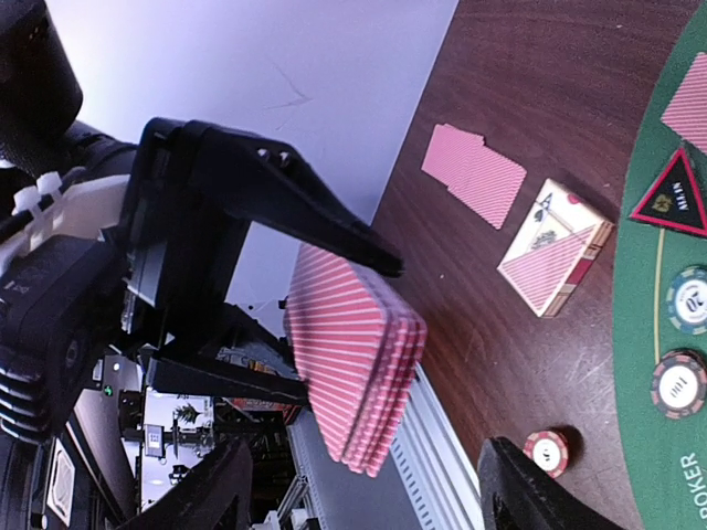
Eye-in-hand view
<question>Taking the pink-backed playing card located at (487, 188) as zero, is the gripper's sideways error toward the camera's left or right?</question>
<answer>left</answer>
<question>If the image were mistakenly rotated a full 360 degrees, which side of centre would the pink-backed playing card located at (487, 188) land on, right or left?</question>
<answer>right</answer>
